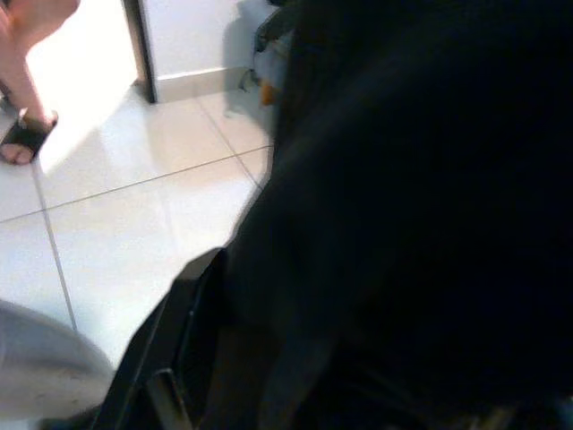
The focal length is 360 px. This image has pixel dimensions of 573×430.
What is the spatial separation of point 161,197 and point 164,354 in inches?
37.78

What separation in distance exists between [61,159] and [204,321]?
1.12 m

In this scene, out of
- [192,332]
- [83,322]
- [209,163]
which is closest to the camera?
[192,332]

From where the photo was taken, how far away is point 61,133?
106.9cm

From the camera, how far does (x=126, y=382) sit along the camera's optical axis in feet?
0.22

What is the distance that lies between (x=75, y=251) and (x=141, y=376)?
912mm

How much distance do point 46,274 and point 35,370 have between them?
613mm

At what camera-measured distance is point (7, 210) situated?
881mm

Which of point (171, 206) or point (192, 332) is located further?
point (171, 206)

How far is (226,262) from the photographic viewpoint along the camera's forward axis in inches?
3.86

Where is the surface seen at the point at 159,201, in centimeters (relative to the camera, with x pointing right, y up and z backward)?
(-34.1, 2.5, -96.7)

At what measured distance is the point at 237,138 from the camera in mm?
1170

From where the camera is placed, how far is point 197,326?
0.08 metres

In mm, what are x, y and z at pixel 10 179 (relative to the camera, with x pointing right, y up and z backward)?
(-722, 80, -935)

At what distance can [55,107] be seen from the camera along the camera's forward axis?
113.3cm

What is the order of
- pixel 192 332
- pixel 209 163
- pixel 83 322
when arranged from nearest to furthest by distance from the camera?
pixel 192 332 → pixel 83 322 → pixel 209 163

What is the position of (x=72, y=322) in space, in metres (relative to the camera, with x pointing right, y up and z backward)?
(-0.450, -0.237, -0.752)

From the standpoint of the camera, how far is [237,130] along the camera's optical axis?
3.923 ft

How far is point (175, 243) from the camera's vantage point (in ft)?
2.93

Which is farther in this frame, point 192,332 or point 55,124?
point 55,124

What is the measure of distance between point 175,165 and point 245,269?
3.375ft
